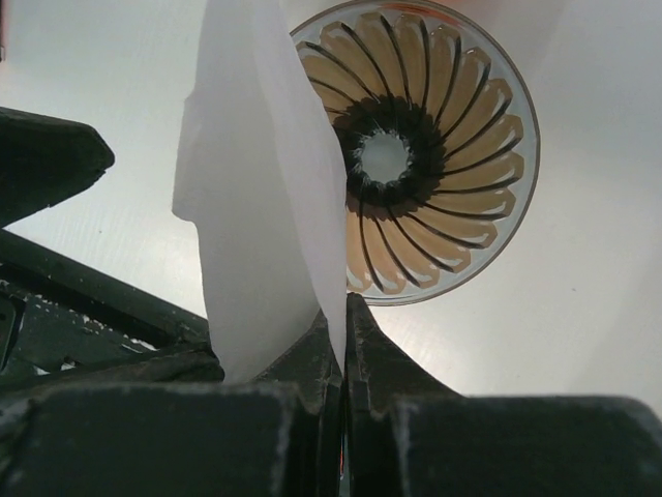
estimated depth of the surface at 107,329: 369 mm
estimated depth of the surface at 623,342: 320 mm
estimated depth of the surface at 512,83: 150 mm
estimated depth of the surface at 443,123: 197 mm
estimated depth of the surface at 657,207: 299 mm
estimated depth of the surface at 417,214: 211 mm
